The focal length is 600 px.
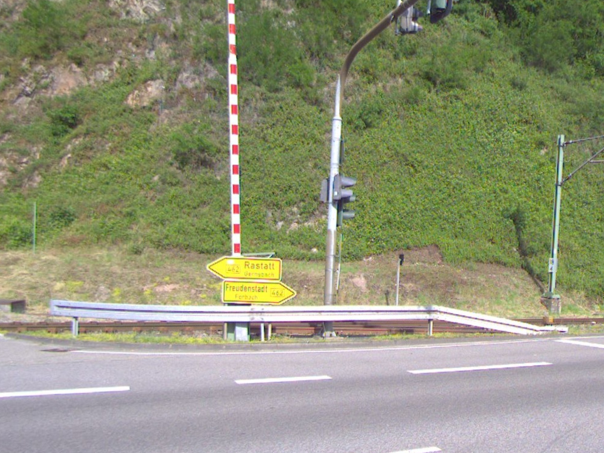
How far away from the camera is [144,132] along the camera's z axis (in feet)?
107

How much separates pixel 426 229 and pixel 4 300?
1804 cm

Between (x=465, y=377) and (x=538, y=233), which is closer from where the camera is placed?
(x=465, y=377)

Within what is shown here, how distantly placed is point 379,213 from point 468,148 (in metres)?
8.69

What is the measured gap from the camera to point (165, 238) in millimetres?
25478

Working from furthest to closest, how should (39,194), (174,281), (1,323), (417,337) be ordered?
(39,194) > (174,281) > (1,323) > (417,337)

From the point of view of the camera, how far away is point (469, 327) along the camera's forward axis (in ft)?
52.9

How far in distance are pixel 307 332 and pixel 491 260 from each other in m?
17.8

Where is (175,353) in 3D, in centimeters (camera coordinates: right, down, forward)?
(-211, 209, 1051)

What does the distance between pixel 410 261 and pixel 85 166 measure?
1668cm

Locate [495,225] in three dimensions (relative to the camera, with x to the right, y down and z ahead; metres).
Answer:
(9.93, -0.07, 29.80)

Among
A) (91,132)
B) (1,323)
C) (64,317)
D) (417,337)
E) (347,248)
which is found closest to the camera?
(417,337)

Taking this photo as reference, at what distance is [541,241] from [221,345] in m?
22.1

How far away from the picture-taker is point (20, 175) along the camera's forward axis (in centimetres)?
3366

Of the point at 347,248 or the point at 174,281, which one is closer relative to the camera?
the point at 174,281

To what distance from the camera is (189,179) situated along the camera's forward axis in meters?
29.3

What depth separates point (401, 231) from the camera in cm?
2900

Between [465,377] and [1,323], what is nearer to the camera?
[465,377]

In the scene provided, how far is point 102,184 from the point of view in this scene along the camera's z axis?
29891 millimetres

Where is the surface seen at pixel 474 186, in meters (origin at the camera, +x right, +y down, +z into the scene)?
(9.45, -2.12, 32.14)

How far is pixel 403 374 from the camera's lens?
8596mm

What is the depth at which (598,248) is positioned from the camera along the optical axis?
3099 cm

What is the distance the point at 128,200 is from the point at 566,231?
72.8 feet
